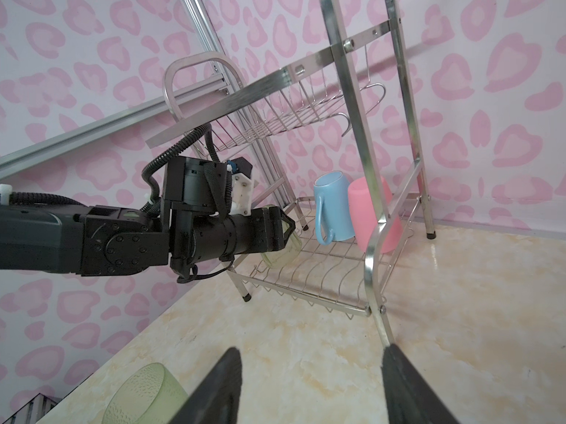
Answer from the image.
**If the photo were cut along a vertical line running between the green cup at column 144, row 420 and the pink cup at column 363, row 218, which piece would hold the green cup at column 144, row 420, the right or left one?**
Left.

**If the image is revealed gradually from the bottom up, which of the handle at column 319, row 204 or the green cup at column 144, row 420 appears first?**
The green cup.

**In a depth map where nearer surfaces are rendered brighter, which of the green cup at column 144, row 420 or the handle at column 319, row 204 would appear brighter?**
The green cup.

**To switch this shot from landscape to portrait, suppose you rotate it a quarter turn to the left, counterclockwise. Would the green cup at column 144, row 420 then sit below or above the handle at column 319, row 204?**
Below.

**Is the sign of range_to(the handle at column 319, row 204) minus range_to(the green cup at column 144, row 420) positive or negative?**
Positive.

